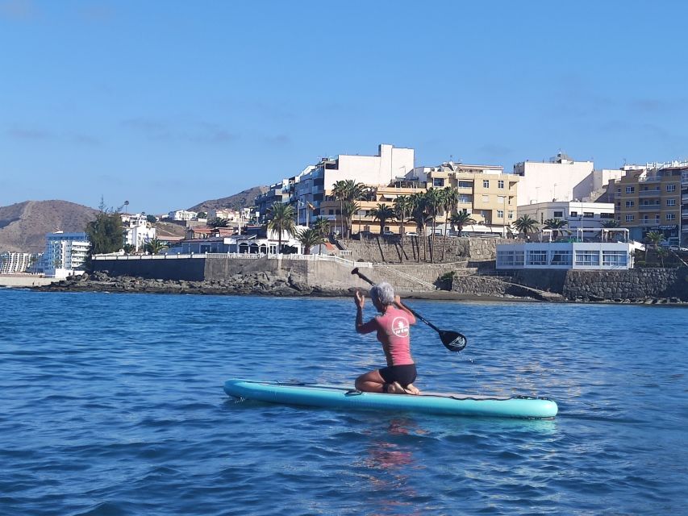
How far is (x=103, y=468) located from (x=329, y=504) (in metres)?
3.00

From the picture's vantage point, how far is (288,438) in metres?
11.9

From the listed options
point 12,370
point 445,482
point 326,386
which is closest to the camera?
point 445,482

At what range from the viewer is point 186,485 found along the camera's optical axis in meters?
9.41

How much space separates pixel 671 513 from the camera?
8.66m

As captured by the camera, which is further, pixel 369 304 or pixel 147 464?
pixel 369 304

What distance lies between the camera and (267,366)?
20.7m

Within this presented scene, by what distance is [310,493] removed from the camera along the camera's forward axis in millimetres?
9242

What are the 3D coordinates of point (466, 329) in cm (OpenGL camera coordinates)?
(560, -326, -3884)

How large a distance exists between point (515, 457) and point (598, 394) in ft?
21.2

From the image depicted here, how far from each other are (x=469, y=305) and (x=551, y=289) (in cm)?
1422

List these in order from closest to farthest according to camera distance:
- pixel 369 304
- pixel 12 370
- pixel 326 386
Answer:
1. pixel 326 386
2. pixel 12 370
3. pixel 369 304

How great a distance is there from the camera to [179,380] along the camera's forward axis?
17688 mm

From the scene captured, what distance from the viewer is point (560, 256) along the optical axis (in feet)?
261

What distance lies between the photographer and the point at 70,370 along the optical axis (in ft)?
63.3

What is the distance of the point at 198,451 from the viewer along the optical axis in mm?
11016

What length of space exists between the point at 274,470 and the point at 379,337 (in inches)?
133

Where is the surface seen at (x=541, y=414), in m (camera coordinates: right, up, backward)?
(3.08, -2.43, -13.24)

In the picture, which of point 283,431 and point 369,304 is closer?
point 283,431

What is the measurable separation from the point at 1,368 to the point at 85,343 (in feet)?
24.8

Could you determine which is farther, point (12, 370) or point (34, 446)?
point (12, 370)

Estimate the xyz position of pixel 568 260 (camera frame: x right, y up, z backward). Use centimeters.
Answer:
(2087, -19, -7906)

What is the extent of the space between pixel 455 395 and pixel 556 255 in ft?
225
